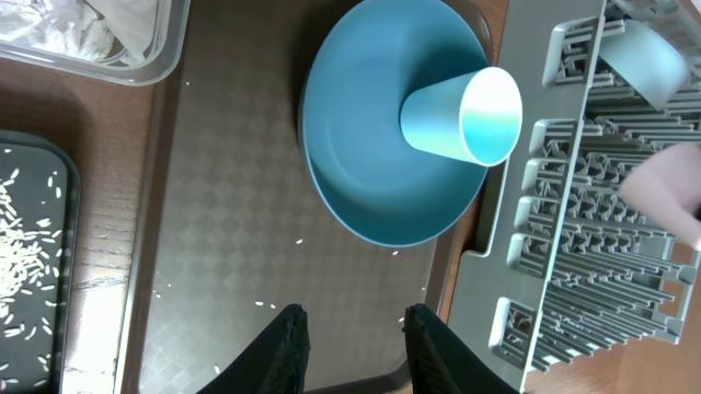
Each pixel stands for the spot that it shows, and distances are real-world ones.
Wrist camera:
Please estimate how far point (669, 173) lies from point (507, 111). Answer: 18.5 cm
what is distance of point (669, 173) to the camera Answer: 33.7 cm
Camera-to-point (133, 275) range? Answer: 24.0 cm
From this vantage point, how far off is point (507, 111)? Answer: 29.6 cm
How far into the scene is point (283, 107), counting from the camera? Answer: 27.7 cm
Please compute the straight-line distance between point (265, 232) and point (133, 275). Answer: 9.5 cm
